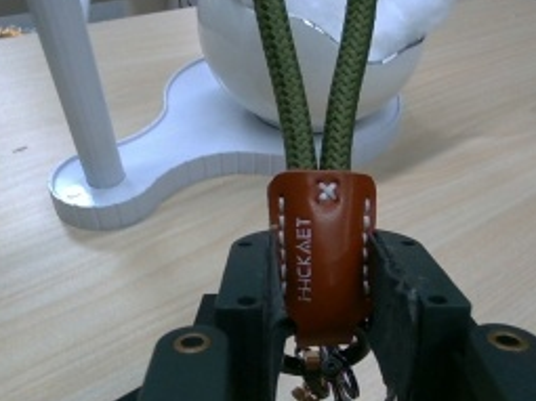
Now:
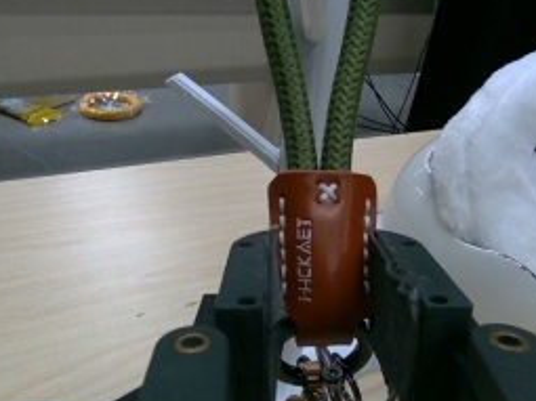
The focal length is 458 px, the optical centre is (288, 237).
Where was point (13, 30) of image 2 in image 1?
out of view
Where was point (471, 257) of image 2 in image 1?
hidden
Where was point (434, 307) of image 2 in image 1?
on the gripper
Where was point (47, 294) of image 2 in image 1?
out of view
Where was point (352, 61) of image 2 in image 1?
moved
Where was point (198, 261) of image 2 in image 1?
[34, 114]
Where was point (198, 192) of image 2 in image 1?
[39, 59]
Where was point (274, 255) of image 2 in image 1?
on the gripper
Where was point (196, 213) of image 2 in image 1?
[35, 76]
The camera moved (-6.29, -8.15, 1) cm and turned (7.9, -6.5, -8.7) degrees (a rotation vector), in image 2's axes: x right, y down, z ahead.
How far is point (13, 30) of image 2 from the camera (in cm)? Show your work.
Same point in image 1: out of view, so can't triangulate
Estimated depth ~ 125.0 cm
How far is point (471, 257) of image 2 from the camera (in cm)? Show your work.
Same point in image 1: hidden, so can't triangulate
Estimated depth ~ 22.5 cm
